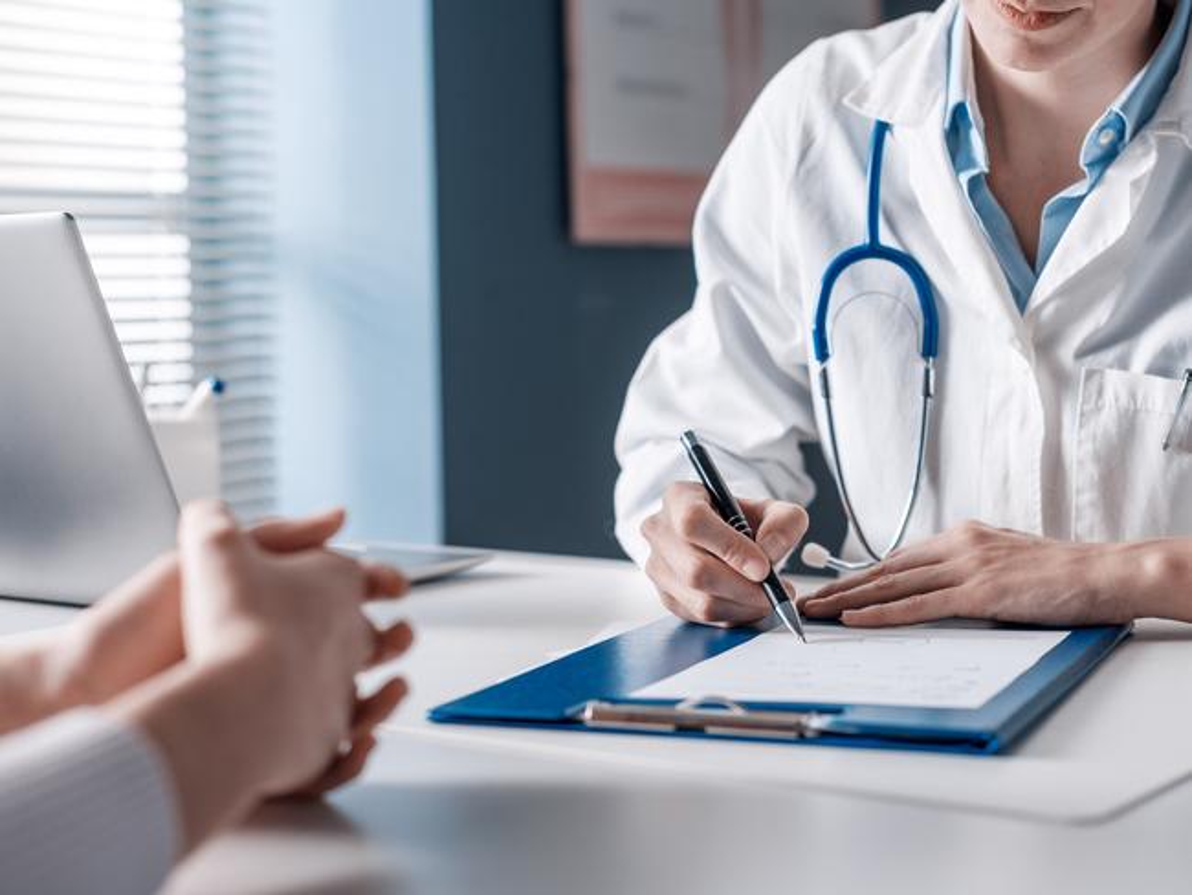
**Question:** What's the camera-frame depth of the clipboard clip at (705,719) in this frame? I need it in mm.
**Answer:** 1182 mm.

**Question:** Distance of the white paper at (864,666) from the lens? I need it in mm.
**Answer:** It's about 1272 mm away.

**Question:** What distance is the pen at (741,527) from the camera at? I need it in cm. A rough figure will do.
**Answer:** Roughly 146 cm from the viewpoint.

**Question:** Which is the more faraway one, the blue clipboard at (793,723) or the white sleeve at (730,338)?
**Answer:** The white sleeve is the more distant one.

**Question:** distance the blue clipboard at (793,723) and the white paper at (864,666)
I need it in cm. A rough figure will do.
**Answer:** About 11 cm.

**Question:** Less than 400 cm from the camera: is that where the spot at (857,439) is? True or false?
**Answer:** True

